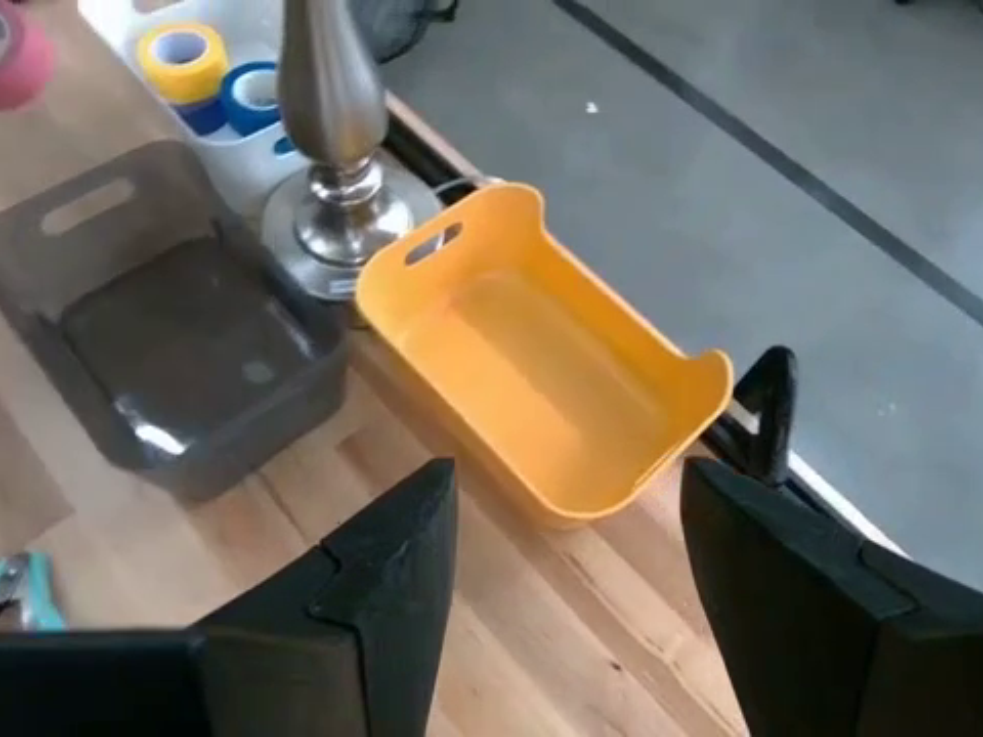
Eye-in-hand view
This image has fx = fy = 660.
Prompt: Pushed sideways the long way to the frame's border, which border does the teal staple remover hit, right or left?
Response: right

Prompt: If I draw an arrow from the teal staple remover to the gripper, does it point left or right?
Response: right

